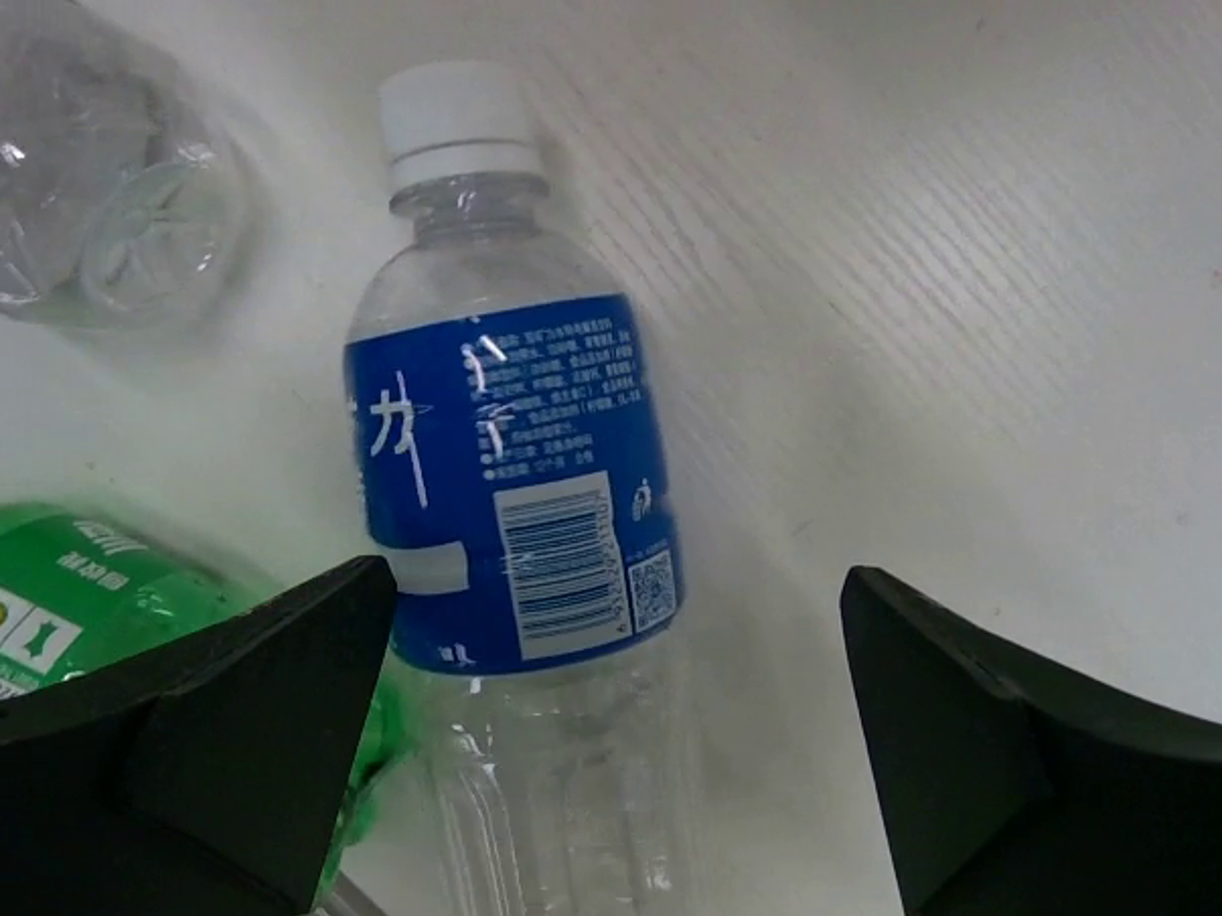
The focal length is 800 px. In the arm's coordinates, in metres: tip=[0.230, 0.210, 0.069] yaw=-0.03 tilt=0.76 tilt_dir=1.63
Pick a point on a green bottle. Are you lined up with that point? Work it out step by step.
Green bottle: at (96, 596)
Spot straight below the gripper: (615, 586)
Offset right in the picture ~ -0.116 m
Offset up in the picture ~ -0.009 m
Picture right, in the arm's axes = (cos(yaw), sin(yaw)) = (cos(-0.03), sin(-0.03)) = (1.000, -0.030)
Picture up, in the arm's axes = (-sin(yaw), cos(yaw)) = (0.030, 1.000)
Move = offset right * picture right + offset up * picture up = -0.116 * (1.000, -0.030) + (-0.009) * (0.030, 1.000) = (-0.116, -0.006) m
Target = tip + move = (0.230, 0.210) + (-0.116, -0.006) = (0.114, 0.204) m
Distance to move = sqrt((-0.116)**2 + (-0.006)**2) = 0.116 m
Lined up (within 0.02 m)? 0.116 >= 0.02, so no
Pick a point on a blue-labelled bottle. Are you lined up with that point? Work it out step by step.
Blue-labelled bottle: at (497, 379)
Spot straight below the gripper: (615, 586)
Offset right in the picture ~ -0.020 m
Offset up in the picture ~ 0.037 m
Picture right, in the arm's axes = (cos(yaw), sin(yaw)) = (cos(-0.03), sin(-0.03)) = (1.000, -0.030)
Picture up, in the arm's axes = (-sin(yaw), cos(yaw)) = (0.030, 1.000)
Move = offset right * picture right + offset up * picture up = -0.020 * (1.000, -0.030) + 0.037 * (0.030, 1.000) = (-0.019, 0.038) m
Target = tip + move = (0.230, 0.210) + (-0.019, 0.038) = (0.211, 0.248) m
Distance to move = sqrt((-0.019)**2 + 0.038**2) = 0.042 m
Lined up (within 0.02 m)? 0.042 >= 0.02, so no
